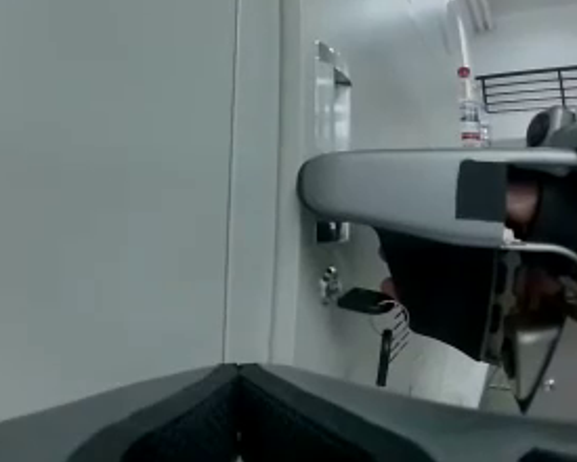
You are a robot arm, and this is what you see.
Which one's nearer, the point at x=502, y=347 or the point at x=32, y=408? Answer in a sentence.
Of the two, the point at x=502, y=347 and the point at x=32, y=408, the one nearest the camera is the point at x=32, y=408.

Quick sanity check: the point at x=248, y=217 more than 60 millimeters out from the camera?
yes

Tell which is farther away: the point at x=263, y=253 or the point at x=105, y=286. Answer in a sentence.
In terms of distance to the camera, between the point at x=263, y=253 and the point at x=105, y=286 the larger belongs to the point at x=263, y=253.

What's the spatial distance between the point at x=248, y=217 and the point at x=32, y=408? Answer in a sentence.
The distance separating the point at x=248, y=217 and the point at x=32, y=408 is roughly 103 millimeters.

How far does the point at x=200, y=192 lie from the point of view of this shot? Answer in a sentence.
The range from the camera to the point at x=200, y=192 is 110 millimeters.

